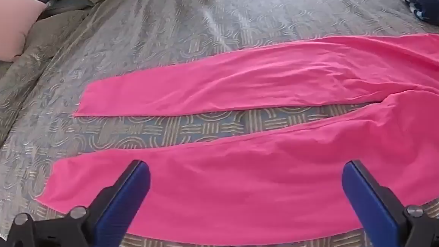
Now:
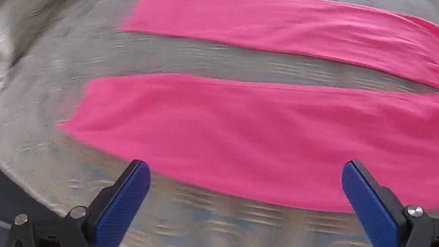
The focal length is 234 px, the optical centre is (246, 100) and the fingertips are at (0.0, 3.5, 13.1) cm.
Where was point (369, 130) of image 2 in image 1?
[278, 168]
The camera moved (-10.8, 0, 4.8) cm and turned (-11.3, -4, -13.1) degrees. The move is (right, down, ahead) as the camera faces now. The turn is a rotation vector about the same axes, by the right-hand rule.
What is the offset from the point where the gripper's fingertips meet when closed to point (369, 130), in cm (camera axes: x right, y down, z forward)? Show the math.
Match in image 1: (278, 168)
Lens distortion: too large to triangulate
Depth by eye ≈ 24.5 cm
Right of the camera ≈ 14.5 cm
Down from the camera ≈ 3.5 cm
Offset = (right, down, depth) − fingertips = (14.5, 3.5, 24.5) − (0.0, 3.5, 13.1) = (14.5, 0.0, 11.4) cm
Is that point where the fingertips would close? no
